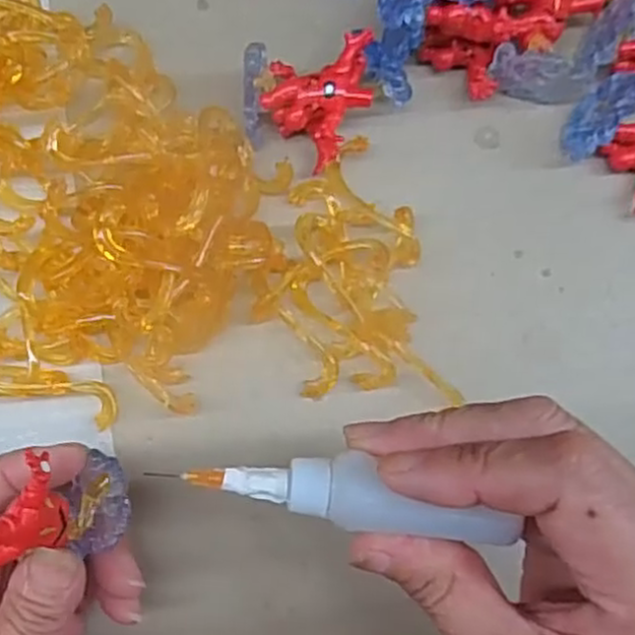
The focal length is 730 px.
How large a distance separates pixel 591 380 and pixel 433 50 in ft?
0.497

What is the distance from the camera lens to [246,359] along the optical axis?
0.297 m

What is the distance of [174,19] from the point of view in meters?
0.329

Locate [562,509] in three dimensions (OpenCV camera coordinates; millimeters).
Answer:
(55, 45, 181)

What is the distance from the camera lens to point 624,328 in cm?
32.8

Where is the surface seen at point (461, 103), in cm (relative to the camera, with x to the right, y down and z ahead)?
(5.8, -9.1, 33.9)

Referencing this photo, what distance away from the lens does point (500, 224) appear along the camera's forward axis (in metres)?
0.330

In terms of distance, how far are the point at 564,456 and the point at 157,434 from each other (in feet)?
0.521

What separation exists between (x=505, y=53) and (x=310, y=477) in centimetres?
20.1

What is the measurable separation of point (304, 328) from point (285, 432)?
0.141 feet

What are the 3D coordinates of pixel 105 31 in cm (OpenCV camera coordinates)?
(-9.3, -12.3, 31.2)

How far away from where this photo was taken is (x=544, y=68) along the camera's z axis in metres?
0.320

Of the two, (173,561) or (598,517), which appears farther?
(173,561)

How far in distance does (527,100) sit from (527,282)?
80 millimetres

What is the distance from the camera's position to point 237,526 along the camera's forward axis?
28.5 centimetres

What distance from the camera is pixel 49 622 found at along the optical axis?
0.205 meters

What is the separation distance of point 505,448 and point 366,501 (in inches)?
1.63

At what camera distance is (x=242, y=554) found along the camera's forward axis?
0.929 feet

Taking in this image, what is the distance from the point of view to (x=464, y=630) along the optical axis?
205 millimetres
